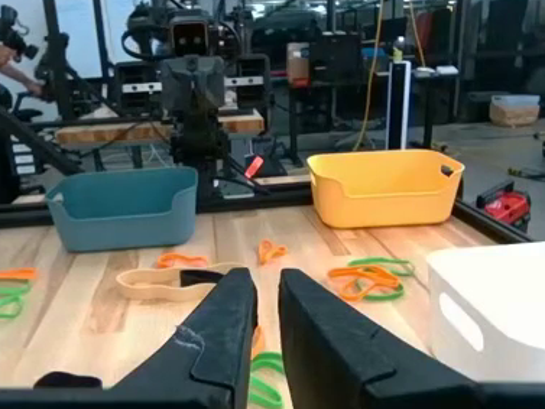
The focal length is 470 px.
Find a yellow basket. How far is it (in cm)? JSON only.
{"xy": [389, 174], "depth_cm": 75.1}
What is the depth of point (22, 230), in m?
0.742
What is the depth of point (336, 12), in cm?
385.5
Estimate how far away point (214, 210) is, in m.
0.765
